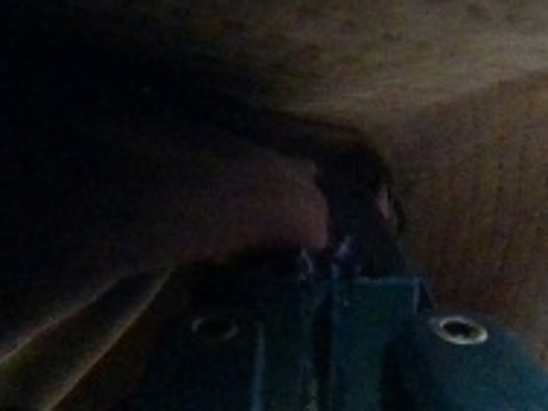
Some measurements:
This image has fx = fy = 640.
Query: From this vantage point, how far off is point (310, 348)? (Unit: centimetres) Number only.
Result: 8.7
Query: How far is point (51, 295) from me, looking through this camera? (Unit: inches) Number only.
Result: 3.2
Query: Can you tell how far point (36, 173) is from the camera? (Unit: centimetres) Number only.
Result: 8.4
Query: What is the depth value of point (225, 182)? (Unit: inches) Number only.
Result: 3.5
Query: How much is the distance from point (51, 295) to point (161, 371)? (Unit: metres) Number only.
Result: 0.023
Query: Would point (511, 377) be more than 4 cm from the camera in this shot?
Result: Yes.
